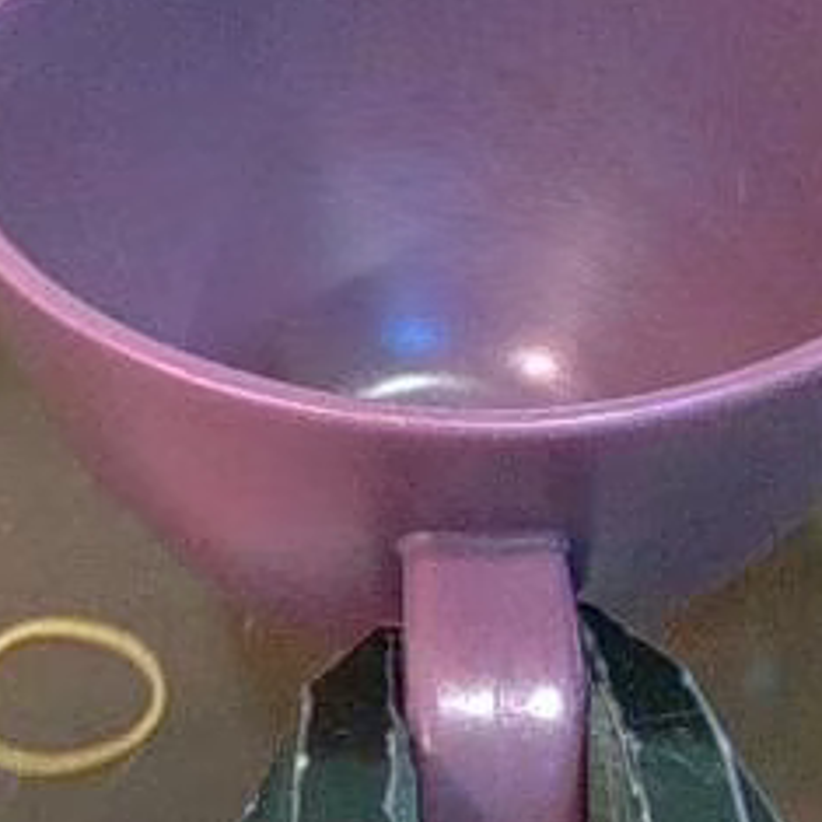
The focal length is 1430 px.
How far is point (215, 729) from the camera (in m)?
0.275
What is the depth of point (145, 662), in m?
0.288
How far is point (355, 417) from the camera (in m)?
0.095
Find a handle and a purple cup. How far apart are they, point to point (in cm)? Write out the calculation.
Handle: pixel (487, 613), depth ≈ 9.7 cm
Purple cup: pixel (466, 222), depth ≈ 18.8 cm
Gap across the image ≈ 4.3 cm
Depth gap = 18.8 - 9.7 = 9.1 cm
Straight-line distance = √(gap across the image² + depth gap²) = √(4.3² + 9.1²) = 10.1 cm
